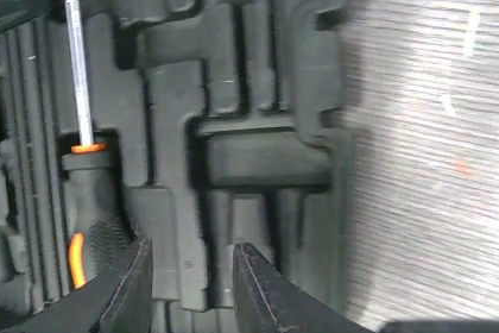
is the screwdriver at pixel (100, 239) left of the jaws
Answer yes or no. yes
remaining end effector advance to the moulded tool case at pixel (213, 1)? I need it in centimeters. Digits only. 9.6
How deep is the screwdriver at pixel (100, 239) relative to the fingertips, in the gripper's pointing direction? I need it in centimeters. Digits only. 4.7
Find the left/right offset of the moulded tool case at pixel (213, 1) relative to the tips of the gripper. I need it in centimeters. right: 0.8
